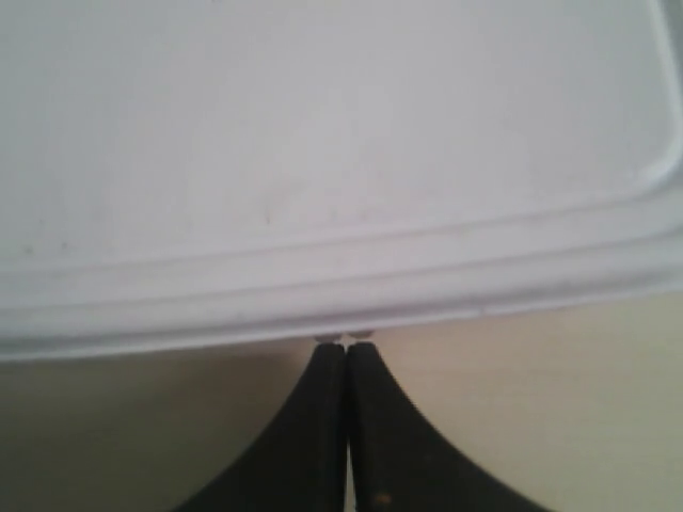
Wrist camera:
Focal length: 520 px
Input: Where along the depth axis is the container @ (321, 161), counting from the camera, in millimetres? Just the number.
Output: 159
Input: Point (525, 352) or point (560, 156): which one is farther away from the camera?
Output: point (560, 156)
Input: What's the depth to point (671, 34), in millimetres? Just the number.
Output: 153
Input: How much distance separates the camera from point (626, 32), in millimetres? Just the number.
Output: 157
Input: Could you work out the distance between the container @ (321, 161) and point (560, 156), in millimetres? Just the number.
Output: 68
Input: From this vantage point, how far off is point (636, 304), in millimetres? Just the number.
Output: 126
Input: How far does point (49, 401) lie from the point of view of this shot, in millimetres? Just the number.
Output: 147
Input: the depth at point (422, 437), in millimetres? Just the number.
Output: 78
